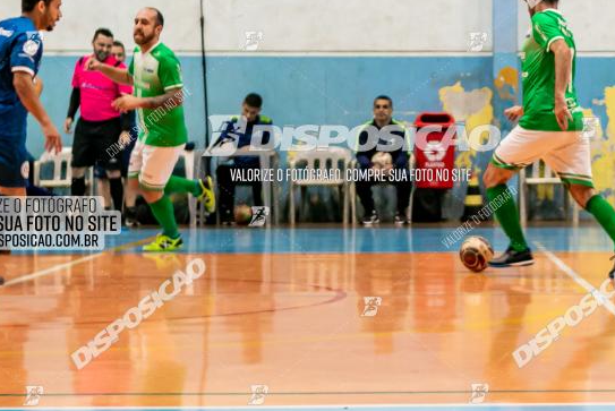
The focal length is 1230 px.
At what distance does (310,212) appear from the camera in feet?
55.6

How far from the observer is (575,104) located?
9237mm

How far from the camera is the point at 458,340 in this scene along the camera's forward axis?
260 inches

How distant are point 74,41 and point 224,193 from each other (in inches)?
121

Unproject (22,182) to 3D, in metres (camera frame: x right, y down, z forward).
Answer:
(-2.07, -0.17, 9.04)

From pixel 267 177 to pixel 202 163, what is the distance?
2.90 ft

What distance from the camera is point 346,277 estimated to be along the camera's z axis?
386 inches

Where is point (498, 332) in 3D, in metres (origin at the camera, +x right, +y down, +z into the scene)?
(1.06, 0.71, 6.84)

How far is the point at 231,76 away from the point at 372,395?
12.3 m

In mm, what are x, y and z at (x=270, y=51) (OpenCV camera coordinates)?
(-518, -2134, 17035)

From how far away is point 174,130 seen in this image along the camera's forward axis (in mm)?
11269

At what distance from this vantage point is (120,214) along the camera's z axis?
1589 cm

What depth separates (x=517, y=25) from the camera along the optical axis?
16770 millimetres

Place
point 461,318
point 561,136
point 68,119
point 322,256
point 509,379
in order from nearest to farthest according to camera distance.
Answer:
point 509,379 → point 461,318 → point 561,136 → point 322,256 → point 68,119

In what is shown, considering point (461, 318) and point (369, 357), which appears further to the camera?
point (461, 318)

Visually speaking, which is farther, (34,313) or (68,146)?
(68,146)

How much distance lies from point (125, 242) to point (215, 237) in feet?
4.18

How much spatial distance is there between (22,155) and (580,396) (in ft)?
17.2

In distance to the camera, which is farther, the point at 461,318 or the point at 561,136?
the point at 561,136

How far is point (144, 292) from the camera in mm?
8749

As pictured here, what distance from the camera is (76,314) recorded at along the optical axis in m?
7.75

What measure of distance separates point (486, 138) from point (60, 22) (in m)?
6.07

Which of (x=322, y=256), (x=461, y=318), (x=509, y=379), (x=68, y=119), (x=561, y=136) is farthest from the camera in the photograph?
(x=68, y=119)
